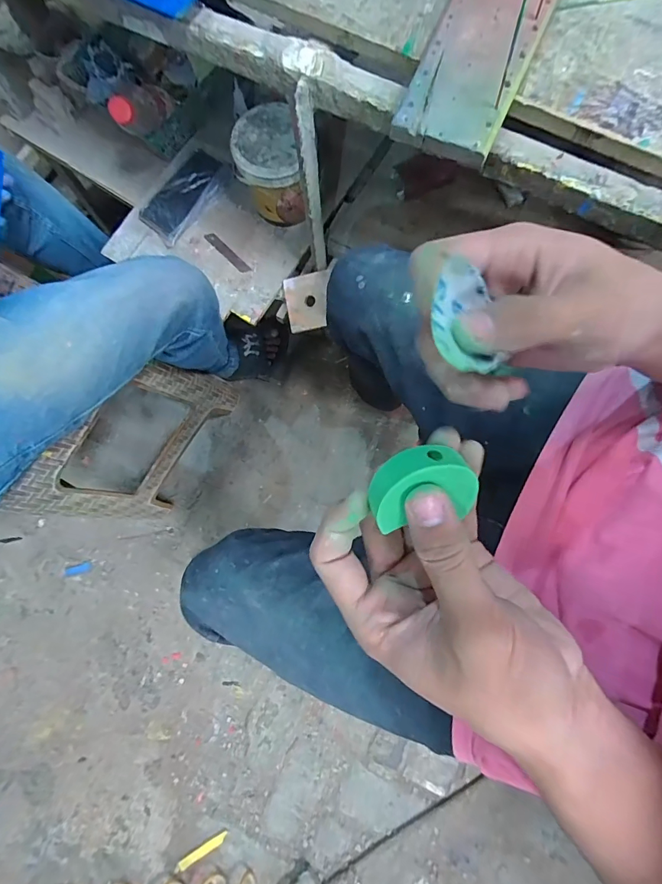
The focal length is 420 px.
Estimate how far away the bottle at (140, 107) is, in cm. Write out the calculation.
Endpoints: (119, 86), (162, 124)
Actual size ≈ 9.1 cm
Size in the image = √((162 − 119)² + (124 − 86)²) = 57 px
Distance = focal length × actual size / size in the image = 420 × 9.1 / 57 = 67.1 cm
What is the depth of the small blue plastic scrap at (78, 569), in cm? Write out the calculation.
Endpoints: (64, 574), (92, 565)
Actual size ≈ 6.8 cm
Size in the image = √((92 − 64)² + (574 − 565)²) = 29 px
Distance = focal length × actual size / size in the image = 420 × 6.8 / 29 = 98.5 cm
